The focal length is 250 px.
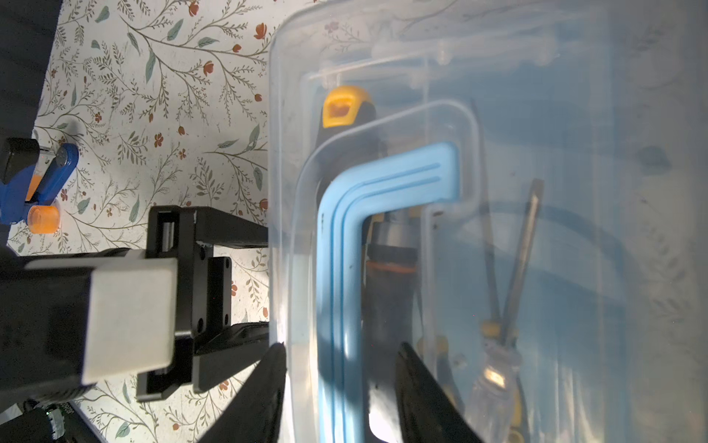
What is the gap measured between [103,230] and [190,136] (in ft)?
0.623

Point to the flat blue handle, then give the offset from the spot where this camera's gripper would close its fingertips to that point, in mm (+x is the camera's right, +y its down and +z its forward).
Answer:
(341, 230), offset (1, -45, 2)

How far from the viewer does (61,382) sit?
6.5 centimetres

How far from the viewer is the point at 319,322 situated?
97 millimetres

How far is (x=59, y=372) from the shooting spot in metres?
0.065

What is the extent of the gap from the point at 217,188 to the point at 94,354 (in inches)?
8.86

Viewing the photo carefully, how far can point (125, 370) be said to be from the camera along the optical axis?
0.073 m

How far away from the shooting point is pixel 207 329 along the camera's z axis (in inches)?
6.73

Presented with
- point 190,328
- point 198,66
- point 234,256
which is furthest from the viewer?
point 198,66

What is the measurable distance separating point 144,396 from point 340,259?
134 mm

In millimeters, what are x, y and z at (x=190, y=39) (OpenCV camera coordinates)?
(-176, -195, 291)

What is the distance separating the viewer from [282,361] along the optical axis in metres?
0.085

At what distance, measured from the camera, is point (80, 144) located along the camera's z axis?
0.361 m

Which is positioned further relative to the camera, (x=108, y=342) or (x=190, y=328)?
(x=190, y=328)

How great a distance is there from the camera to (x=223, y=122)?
273 mm

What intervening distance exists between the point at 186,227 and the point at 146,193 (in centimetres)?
23.1

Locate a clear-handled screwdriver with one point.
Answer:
[494,379]

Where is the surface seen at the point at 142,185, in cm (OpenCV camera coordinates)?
(-25.1, -3.7, 31.5)

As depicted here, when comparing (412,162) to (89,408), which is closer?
(412,162)
